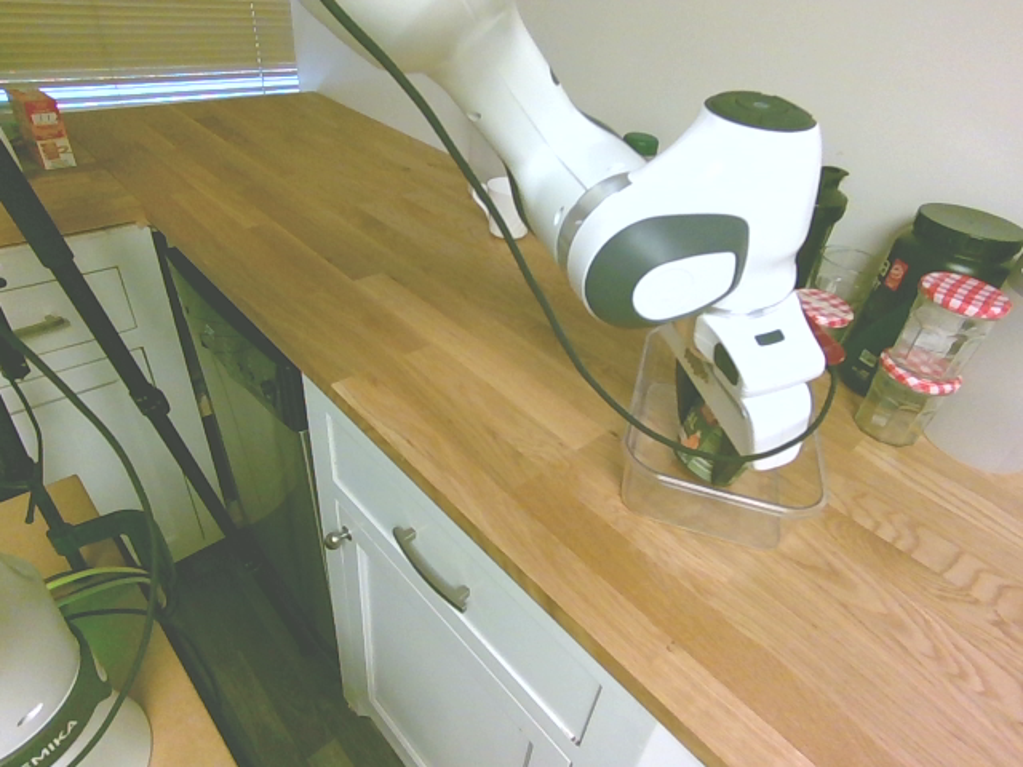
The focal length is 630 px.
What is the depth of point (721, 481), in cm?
59.4
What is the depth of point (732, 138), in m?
0.371
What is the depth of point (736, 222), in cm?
38.4
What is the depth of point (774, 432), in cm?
46.1
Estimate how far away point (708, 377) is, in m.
0.534
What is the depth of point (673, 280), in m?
0.388
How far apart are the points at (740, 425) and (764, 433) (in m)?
0.035
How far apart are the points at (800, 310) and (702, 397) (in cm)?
17.3
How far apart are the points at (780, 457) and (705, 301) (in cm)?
15.5
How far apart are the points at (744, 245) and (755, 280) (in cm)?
5.2
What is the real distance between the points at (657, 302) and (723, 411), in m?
0.167
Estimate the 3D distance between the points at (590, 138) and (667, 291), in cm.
13.6
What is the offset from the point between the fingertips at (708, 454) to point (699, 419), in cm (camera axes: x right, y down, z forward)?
-0.6, -3.5, 1.1
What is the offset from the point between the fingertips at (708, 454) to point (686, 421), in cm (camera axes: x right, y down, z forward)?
-2.0, -3.3, 0.9
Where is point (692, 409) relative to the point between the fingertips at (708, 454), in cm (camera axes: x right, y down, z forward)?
-1.7, -4.5, -0.1
